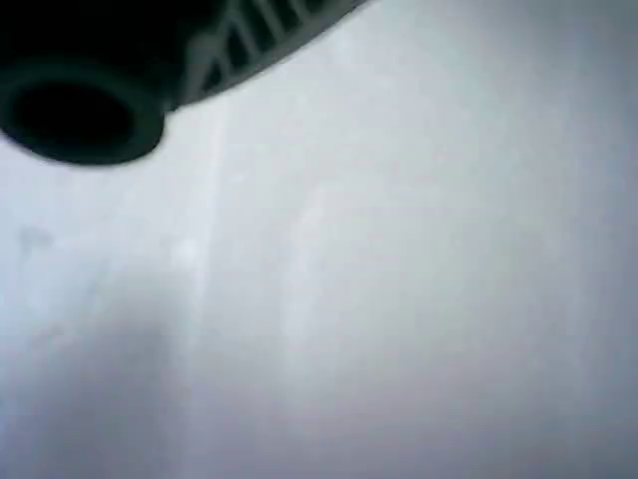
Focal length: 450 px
Tell me the distance from the viewpoint to the spot at (634, 273).
=> 3.4 inches
Checking: how far is the spot at (372, 161) from the spot at (634, 193)?
=> 2.2 inches
How much distance separates the camera from the spot at (463, 100)?
=> 3.3 inches
Estimate the camera's range to the spot at (531, 127).
=> 3.4 inches
How far away from the viewer does the spot at (447, 81) sit?
=> 3.3 inches
